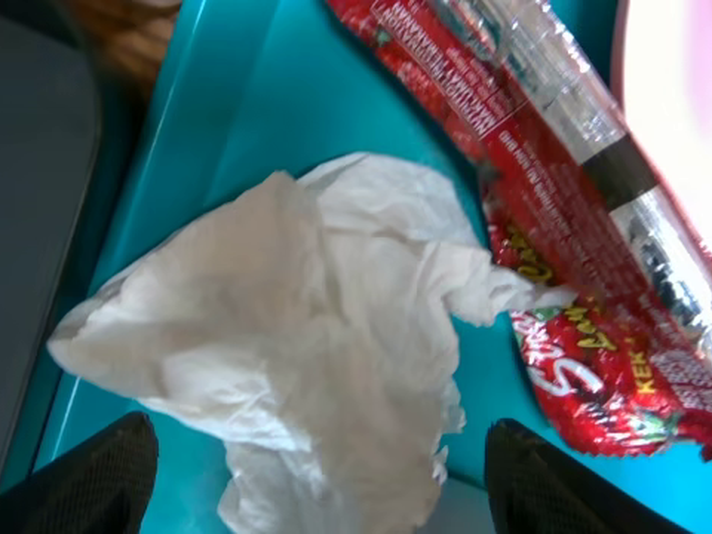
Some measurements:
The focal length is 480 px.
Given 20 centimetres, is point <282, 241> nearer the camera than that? yep
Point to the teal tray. <218, 91>
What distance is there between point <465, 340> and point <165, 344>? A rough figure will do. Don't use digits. eight centimetres
